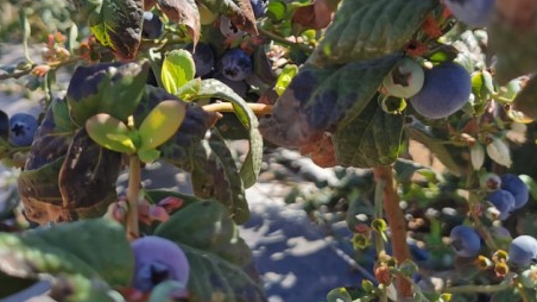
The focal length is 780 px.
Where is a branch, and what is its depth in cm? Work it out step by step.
Pixel: (395, 224)
Opposite edges: (384, 167), (408, 296)
Size in the image = √((408 − 384)² + (296 − 167)²) = 131 px
Actual size ≈ 4.5 cm
Distance from the camera = focal length × actual size ÷ size in the image = 780 × 4.5 ÷ 131 = 26.8 cm
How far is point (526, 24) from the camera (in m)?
0.112
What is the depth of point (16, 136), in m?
0.243
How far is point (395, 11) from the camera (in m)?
0.161
